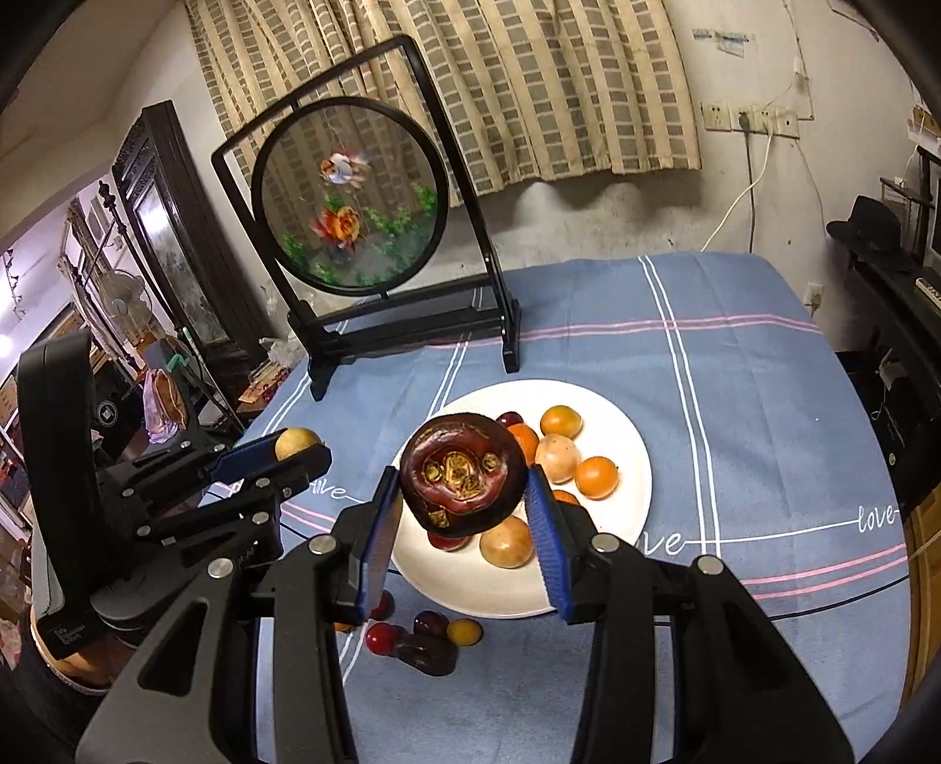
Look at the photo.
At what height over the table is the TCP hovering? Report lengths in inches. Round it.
8in
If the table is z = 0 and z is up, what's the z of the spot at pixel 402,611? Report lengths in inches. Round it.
0in
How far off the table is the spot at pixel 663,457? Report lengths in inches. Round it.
0in
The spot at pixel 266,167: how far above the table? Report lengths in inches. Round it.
15in
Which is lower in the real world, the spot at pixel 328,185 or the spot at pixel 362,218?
The spot at pixel 362,218
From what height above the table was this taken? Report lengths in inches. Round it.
12in
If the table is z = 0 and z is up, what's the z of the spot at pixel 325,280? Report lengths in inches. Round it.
6in
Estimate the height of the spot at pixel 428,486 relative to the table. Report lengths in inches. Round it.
9in
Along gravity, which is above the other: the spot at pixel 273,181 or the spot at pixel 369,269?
The spot at pixel 273,181
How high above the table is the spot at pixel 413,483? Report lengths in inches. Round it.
9in
